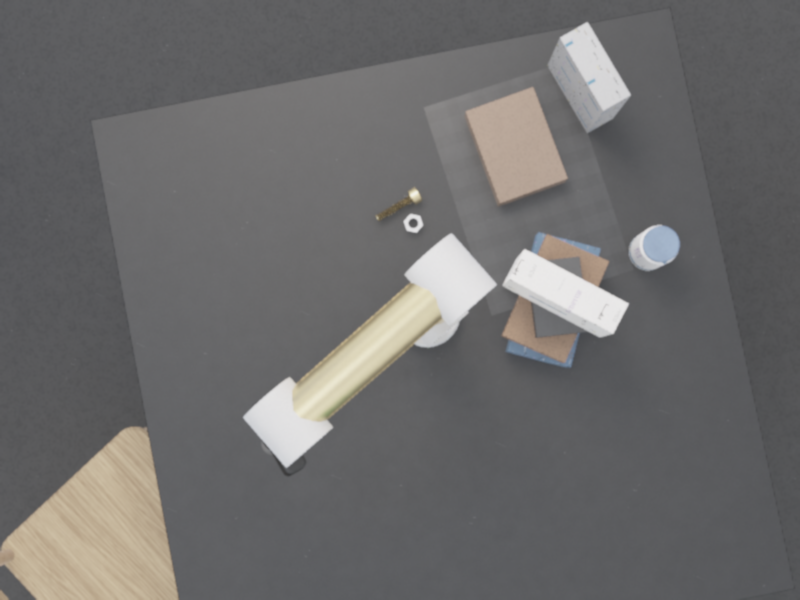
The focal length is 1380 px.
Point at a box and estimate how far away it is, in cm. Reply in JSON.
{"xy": [565, 294], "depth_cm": 238.3}
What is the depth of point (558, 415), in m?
2.659
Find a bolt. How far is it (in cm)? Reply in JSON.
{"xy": [401, 204], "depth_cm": 266.7}
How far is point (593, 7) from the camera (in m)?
3.552
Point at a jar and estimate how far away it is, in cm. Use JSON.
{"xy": [654, 248], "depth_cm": 253.0}
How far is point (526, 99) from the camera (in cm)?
265.0
